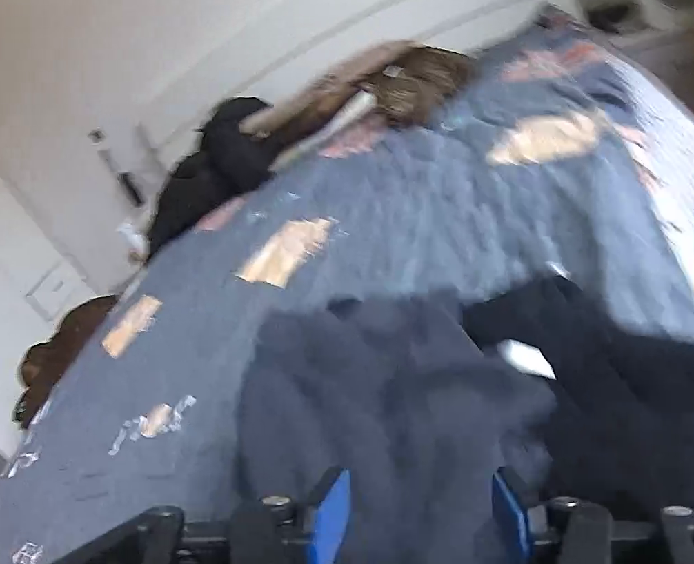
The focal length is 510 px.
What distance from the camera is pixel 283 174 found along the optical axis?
151.4cm

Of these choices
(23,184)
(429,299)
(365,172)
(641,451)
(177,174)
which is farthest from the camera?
(23,184)

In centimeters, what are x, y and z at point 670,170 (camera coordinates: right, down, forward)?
(41.0, -16.1, 56.3)

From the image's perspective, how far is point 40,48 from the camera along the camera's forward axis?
6.753 ft

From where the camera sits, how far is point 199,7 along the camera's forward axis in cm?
174.6

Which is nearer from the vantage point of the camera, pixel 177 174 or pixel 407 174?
pixel 407 174

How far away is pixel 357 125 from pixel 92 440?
1102mm

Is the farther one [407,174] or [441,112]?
[441,112]

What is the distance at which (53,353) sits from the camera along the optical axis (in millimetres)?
1515

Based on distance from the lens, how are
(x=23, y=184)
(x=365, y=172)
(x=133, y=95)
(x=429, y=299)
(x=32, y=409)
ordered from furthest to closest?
(x=23, y=184) → (x=133, y=95) → (x=32, y=409) → (x=365, y=172) → (x=429, y=299)

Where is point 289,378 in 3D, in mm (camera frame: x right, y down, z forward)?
(-41, 67, 357)

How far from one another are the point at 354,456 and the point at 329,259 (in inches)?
22.33

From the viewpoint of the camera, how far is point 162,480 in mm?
602

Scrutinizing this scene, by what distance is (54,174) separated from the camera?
2.535 m

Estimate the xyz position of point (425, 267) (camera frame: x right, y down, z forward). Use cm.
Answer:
(9.5, -1.8, 61.8)

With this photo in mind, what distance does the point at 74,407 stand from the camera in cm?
105.1

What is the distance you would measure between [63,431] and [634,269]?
1.114 m

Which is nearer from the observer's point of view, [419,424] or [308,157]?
[419,424]

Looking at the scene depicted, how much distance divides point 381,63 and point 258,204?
559 millimetres

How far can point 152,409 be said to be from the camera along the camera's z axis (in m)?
0.784

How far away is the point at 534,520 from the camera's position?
86mm

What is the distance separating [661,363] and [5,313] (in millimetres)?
2692

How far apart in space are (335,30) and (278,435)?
1619 millimetres
